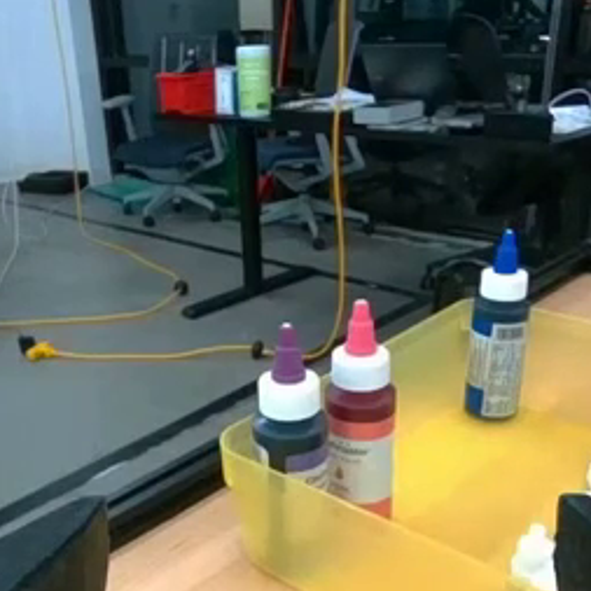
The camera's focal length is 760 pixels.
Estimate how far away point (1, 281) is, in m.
3.549
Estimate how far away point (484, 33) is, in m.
2.254
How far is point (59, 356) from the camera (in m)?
2.804
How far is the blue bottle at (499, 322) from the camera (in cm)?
47.9
